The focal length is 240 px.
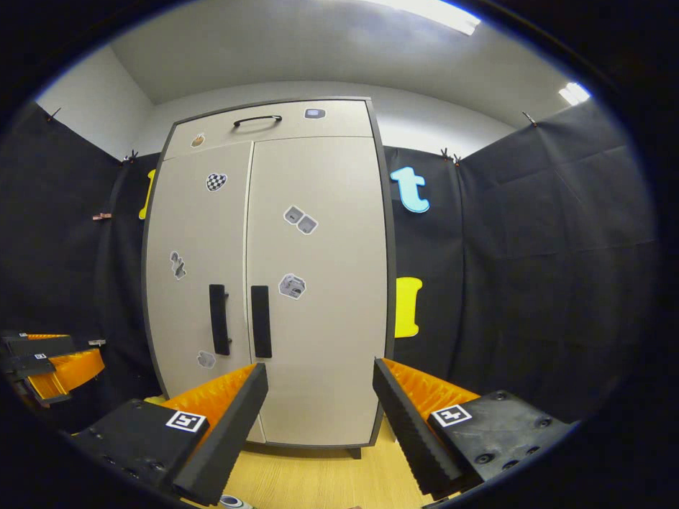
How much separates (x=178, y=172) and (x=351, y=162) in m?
0.37

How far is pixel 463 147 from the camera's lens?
4.099 ft

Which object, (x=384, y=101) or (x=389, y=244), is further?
(x=384, y=101)

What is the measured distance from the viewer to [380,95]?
50.54 inches

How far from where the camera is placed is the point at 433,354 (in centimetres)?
99.7

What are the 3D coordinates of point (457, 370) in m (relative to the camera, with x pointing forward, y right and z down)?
(0.950, 0.643, 0.674)

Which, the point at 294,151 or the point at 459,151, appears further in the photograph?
the point at 459,151

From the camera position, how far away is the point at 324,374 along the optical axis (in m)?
0.35

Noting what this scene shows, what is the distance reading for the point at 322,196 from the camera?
390mm

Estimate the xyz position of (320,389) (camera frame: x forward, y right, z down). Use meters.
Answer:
(0.352, -0.027, 0.278)

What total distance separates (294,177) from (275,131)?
0.529 ft

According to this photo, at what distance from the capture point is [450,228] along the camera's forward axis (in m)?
1.08

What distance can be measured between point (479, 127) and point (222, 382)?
211.7cm

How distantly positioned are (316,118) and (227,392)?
554mm

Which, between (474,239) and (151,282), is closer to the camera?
(151,282)

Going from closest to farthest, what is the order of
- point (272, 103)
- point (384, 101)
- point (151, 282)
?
point (151, 282), point (272, 103), point (384, 101)

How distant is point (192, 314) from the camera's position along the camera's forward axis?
34.3 cm

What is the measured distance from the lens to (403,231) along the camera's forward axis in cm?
106.5

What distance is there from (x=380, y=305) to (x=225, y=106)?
1.49m

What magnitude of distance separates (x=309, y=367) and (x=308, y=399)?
0.274 ft

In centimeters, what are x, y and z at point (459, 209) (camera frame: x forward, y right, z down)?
(111.2, 66.0, -27.6)

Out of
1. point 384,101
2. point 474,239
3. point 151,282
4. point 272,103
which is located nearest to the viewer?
point 151,282

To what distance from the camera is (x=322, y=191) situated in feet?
1.28
